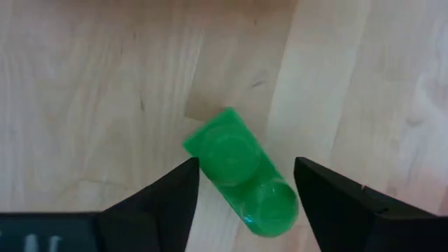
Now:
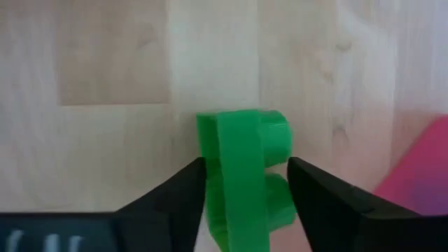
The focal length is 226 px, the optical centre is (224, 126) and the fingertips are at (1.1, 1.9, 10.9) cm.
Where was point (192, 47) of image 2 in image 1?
[292, 94]
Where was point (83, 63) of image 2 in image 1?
[209, 88]
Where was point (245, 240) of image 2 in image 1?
out of view
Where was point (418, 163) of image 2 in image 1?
out of view
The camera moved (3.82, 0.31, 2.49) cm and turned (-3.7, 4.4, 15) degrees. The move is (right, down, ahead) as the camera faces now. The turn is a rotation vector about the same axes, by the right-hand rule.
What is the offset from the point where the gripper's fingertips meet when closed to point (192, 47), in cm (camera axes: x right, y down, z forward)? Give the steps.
In image 1: (292, 94)
Lens distortion: small
With the camera's turn undone = (292, 94) rotated by (3.7, -4.4, -15) degrees = (262, 66)
Shift in x = 262 - 192 = 70 px
Pixels from centre = 262 - 224 = 38 px
Depth = (focal length · move right - pixels from centre · move ahead) / shift = (226 · 3.82 - 38 · 2.49) / 70 = (863.32 - 94.62) / 70 = 768.7 / 70 = 11.0 cm
Right of the camera = (x - centre x) · depth / focal length = (192 - 224) · 11.0 / 226 = -1.6 cm
Down from the camera = (y - centre y) · depth / focal length = (47 - 126) · 11.0 / 226 = -3.8 cm
Offset = (right, down, depth) - fingertips = (-1.6, -3.8, 11.0) - (1.1, 1.9, 10.9) = (-2.7, -5.7, 0.1) cm
Between the fingers? no
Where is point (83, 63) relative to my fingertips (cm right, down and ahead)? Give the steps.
In image 1: (209, 88)
Lens distortion: small
With the camera's turn undone = (209, 88) rotated by (3.7, -4.4, -15) degrees = (180, 80)
Shift in x = 180 - 83 = 97 px
Pixels from centre = 180 - 224 = -44 px
Depth = (focal length · move right - pixels from centre · move ahead) / shift = (226 · 3.82 - (-44) · 2.49) / 97 = (863.32 - (-109.56)) / 97 = 972.88 / 97 = 10.0 cm
Right of the camera = (x - centre x) · depth / focal length = (83 - 224) · 10.0 / 226 = -6.2 cm
Down from the camera = (y - centre y) · depth / focal length = (63 - 126) · 10.0 / 226 = -2.8 cm
Offset = (right, down, depth) - fingertips = (-6.2, -2.8, 10.0) - (1.1, 1.9, 10.9) = (-7.3, -4.7, -0.9) cm
Between the fingers? no
